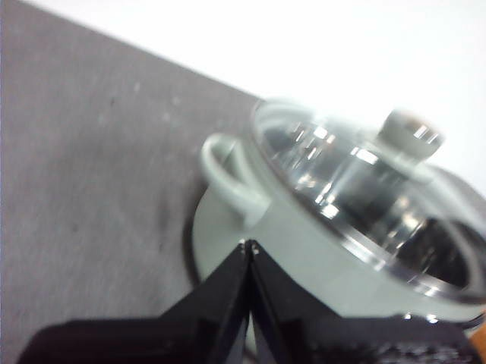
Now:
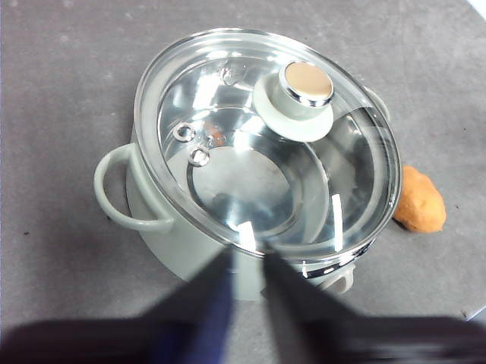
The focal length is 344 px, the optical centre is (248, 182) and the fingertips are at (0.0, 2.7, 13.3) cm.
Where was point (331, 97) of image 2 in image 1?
[436, 138]
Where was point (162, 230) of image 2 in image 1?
[251, 213]
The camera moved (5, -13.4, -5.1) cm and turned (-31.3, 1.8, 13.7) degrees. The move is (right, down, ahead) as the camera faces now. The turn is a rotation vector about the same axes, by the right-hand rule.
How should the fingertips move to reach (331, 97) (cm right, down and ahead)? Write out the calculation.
Same point in image 1: (436, 138)
Lens distortion: small
With the camera's turn undone = (436, 138) rotated by (31.3, -1.8, -13.7) degrees = (431, -150)
Shift in y = -150 − 97 = -247 px
Pixels from centre = -150 − 182 = -332 px
Depth = (focal length × move down − pixels from centre × move ahead) / shift = (344 × (-13.4) − (-332) × (-5.1)) / (-247) = (-4609.6 − 1693.2) / (-247) = -6302.8 / (-247) = 25.5 cm
Right of the camera = (x − centre x) × depth / focal length = (331 − 248) × 25.5 / 344 = 6.2 cm
Down from the camera = (y − centre y) × depth / focal length = (97 − 182) × 25.5 / 344 = -6.3 cm
Offset = (right, down, depth) − fingertips = (6.2, -6.3, 25.5) − (0.0, 2.7, 13.3) = (6.2, -9.0, 12.2) cm
Between the fingers? no
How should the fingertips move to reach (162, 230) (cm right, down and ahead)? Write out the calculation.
Same point in image 1: (251, 213)
Lens distortion: small
With the camera's turn undone = (251, 213) rotated by (31.3, -1.8, -13.7) degrees = (223, 15)
Shift in y = 15 − 230 = -215 px
Pixels from centre = 15 − 182 = -167 px
Depth = (focal length × move down − pixels from centre × move ahead) / shift = (344 × (-13.4) − (-167) × (-5.1)) / (-215) = (-4609.6 − 851.7) / (-215) = -5461.3 / (-215) = 25.4 cm
Right of the camera = (x − centre x) × depth / focal length = (162 − 248) × 25.4 / 344 = -6.4 cm
Down from the camera = (y − centre y) × depth / focal length = (230 − 182) × 25.4 / 344 = 3.5 cm
Offset = (right, down, depth) − fingertips = (-6.4, 3.5, 25.4) − (0.0, 2.7, 13.3) = (-6.4, 0.8, 12.1) cm
Between the fingers? no
